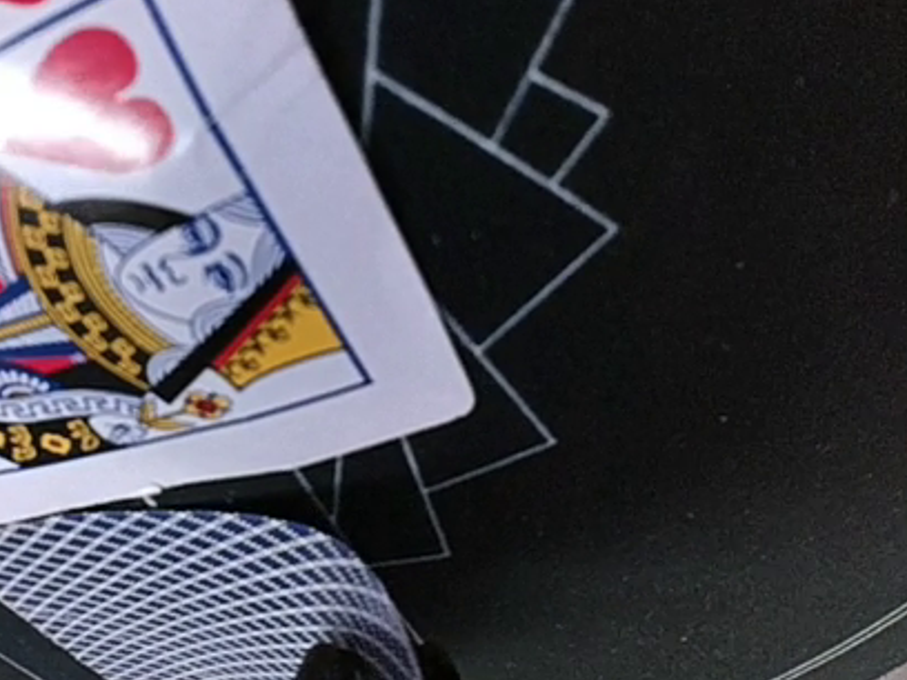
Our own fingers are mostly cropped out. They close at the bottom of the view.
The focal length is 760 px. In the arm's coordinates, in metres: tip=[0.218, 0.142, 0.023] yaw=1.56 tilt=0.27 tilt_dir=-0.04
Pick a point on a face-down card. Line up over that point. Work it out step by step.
Face-down card: pixel (178, 598)
Spot straight below the gripper: (375, 674)
Offset right in the image ~ -0.028 m
Offset up in the image ~ 0.000 m
Image right, in the arm's axes = (cos(yaw), sin(yaw)) = (cos(1.56), sin(1.56)) = (0.011, 1.000)
Image up, in the arm's axes = (-sin(yaw), cos(yaw)) = (-1.000, 0.011)
Move = offset right * image right + offset up * image up = -0.028 * (0.011, 1.000) + 0.000 * (-1.000, 0.011) = (0.000, -0.028) m
Target = tip + move = (0.218, 0.142) + (0.000, -0.028) = (0.218, 0.114) m
Distance to move = sqrt(0.000**2 + (-0.028)**2) = 0.028 m
Lined up before the move (within 0.02 m)? 0.028 >= 0.02, so no
